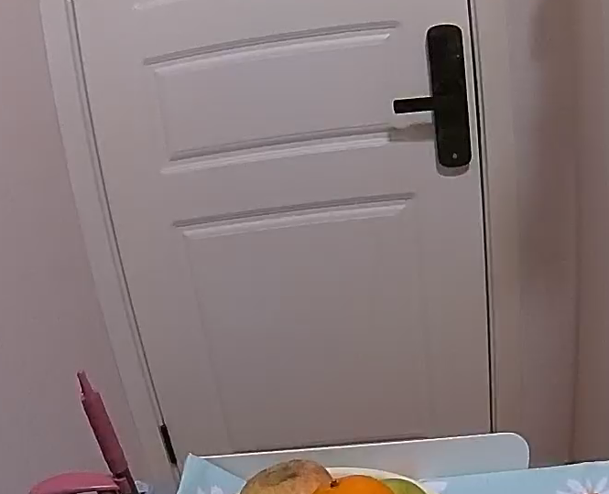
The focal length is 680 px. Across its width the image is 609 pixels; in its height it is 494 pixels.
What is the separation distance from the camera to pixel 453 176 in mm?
1316

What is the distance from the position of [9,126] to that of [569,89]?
103.7 cm

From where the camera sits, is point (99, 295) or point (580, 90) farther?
point (99, 295)

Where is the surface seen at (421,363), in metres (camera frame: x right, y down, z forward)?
(0.251, 0.250, 1.442)

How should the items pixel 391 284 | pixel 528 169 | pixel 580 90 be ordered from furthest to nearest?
pixel 391 284 → pixel 528 169 → pixel 580 90

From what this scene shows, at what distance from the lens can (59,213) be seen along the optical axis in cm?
131.7

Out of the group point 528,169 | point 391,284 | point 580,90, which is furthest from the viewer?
point 391,284

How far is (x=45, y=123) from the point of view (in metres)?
1.287

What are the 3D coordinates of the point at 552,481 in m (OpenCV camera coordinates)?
(0.193, 0.180, 0.485)

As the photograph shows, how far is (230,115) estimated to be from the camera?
1332 millimetres

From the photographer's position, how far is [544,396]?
1444 mm

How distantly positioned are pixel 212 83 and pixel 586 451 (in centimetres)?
110.2

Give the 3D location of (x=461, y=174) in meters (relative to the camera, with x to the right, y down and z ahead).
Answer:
(0.301, -0.148, 1.313)

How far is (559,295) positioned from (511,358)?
0.175m

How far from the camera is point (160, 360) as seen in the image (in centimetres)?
150.0

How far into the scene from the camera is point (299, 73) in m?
1.294

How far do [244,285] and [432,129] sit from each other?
1.634ft

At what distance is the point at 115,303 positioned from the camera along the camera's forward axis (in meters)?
1.460

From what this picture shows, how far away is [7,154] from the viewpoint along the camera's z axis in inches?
44.82

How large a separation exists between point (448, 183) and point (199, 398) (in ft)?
2.383

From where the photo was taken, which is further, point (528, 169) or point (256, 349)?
point (256, 349)

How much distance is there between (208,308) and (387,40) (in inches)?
26.10
